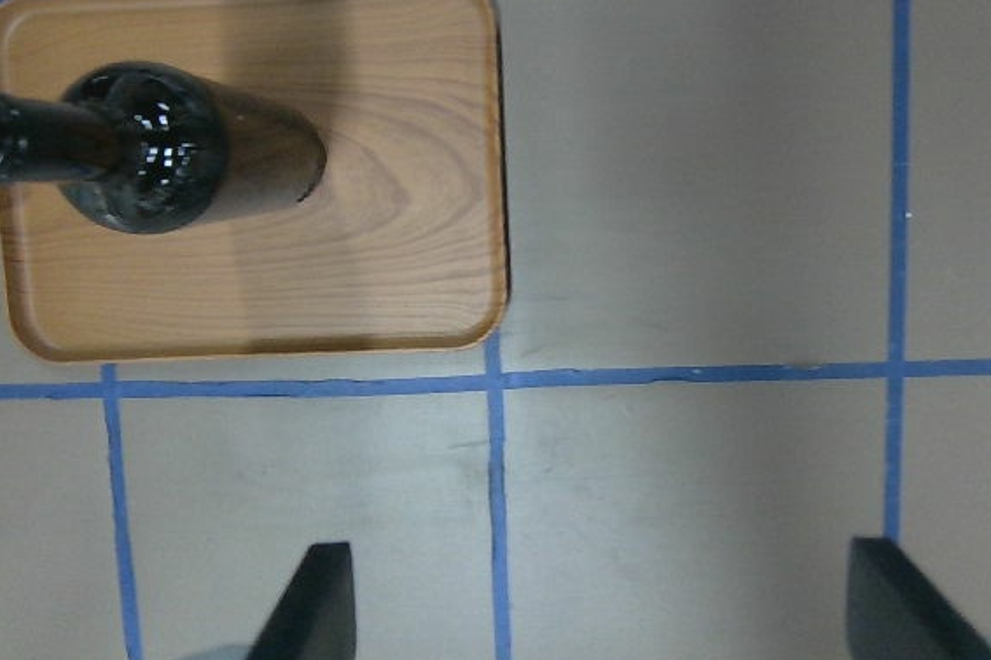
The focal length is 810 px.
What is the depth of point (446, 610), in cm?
51.4
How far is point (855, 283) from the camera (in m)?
0.480
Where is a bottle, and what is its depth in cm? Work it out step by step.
Position in the image: (152, 147)
Opposite edges: (146, 63), (146, 233)
Apparent size = 233 - 63 = 170 px
True size ≈ 6.7 cm
Distance = focal length * true size / apparent size = 810 * 6.7 / 170 = 31.9 cm
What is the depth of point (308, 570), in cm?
13.4
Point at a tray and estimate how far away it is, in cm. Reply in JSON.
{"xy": [390, 261], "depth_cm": 48.8}
